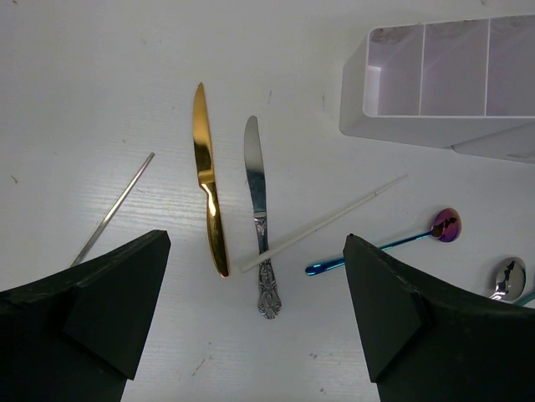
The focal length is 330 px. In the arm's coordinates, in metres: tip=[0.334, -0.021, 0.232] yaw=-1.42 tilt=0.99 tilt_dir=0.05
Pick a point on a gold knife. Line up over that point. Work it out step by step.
Gold knife: at (206, 188)
Going straight down, the gripper lands at: (232, 238)
Gap right in the picture ≈ -0.030 m
Gap up in the picture ≈ 0.054 m
Picture right, in the arm's axes = (cos(yaw), sin(yaw)) = (cos(-1.42), sin(-1.42)) = (0.150, -0.989)
Picture up, in the arm's axes = (-sin(yaw), cos(yaw)) = (0.989, 0.150)
Move = gap right × picture right + gap up × picture up = -0.030 × (0.150, -0.989) + 0.054 × (0.989, 0.150) = (0.049, 0.038) m
Goal = tip + move = (0.334, -0.021) + (0.049, 0.038) = (0.383, 0.017) m
Length of the move = √(0.049² + 0.038²) = 0.062 m
Lined up before the move (within 0.02 m)? 0.062 ≥ 0.02, so no
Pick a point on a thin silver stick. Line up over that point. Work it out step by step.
Thin silver stick: at (113, 209)
Going straight down, the gripper lands at: (232, 238)
Gap right in the picture ≈ -0.129 m
Gap up in the picture ≈ 0.030 m
Picture right, in the arm's axes = (cos(yaw), sin(yaw)) = (cos(-1.42), sin(-1.42)) = (0.150, -0.989)
Picture up, in the arm's axes = (-sin(yaw), cos(yaw)) = (0.989, 0.150)
Move = gap right × picture right + gap up × picture up = -0.129 × (0.150, -0.989) + 0.030 × (0.989, 0.150) = (0.010, 0.132) m
Goal = tip + move = (0.334, -0.021) + (0.010, 0.132) = (0.344, 0.111) m
Length of the move = √(0.010² + 0.132²) = 0.132 m
Lined up before the move (within 0.02 m)? 0.132 ≥ 0.02, so no
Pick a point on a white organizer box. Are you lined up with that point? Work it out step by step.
White organizer box: at (418, 130)
Going straight down, the gripper lands at: (232, 238)
Gap right in the picture ≈ 0.189 m
Gap up in the picture ≈ 0.115 m
Picture right, in the arm's axes = (cos(yaw), sin(yaw)) = (cos(-1.42), sin(-1.42)) = (0.150, -0.989)
Picture up, in the arm's axes = (-sin(yaw), cos(yaw)) = (0.989, 0.150)
Move = gap right × picture right + gap up × picture up = 0.189 × (0.150, -0.989) + 0.115 × (0.989, 0.150) = (0.142, -0.170) m
Goal = tip + move = (0.334, -0.021) + (0.142, -0.170) = (0.476, -0.191) m
Length of the move = √(0.142² + (-0.170)²) = 0.222 m
Lined up (within 0.02 m)? 0.222 ≥ 0.02, so no
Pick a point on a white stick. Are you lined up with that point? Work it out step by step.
White stick: at (289, 242)
Going straight down, the gripper lands at: (232, 238)
Gap right in the picture ≈ 0.064 m
Gap up in the picture ≈ -0.004 m
Picture right, in the arm's axes = (cos(yaw), sin(yaw)) = (cos(-1.42), sin(-1.42)) = (0.150, -0.989)
Picture up, in the arm's axes = (-sin(yaw), cos(yaw)) = (0.989, 0.150)
Move = gap right × picture right + gap up × picture up = 0.064 × (0.150, -0.989) + (-0.004) × (0.989, 0.150) = (0.006, -0.064) m
Goal = tip + move = (0.334, -0.021) + (0.006, -0.064) = (0.340, -0.085) m
Length of the move = √(0.006² + (-0.064)²) = 0.064 m
Lined up (within 0.02 m)? 0.064 ≥ 0.02, so no
